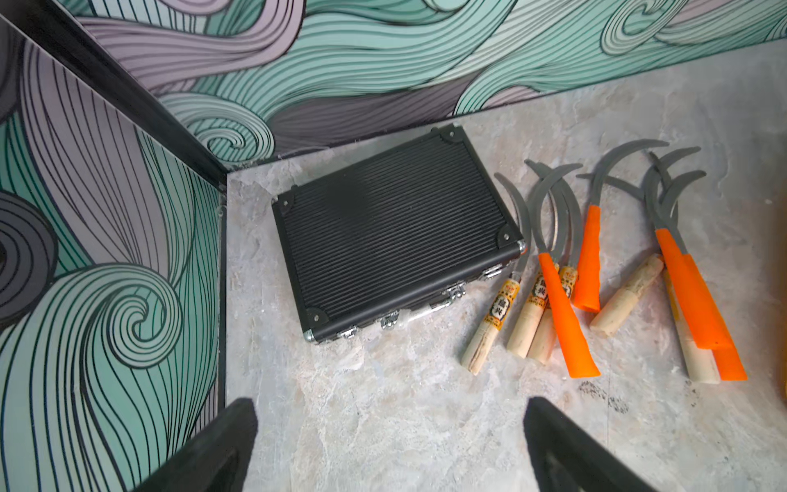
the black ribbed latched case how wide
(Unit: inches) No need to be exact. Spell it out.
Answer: eight inches
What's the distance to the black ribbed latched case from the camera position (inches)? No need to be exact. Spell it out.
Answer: fourteen inches
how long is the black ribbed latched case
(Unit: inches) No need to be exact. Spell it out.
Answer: eleven inches
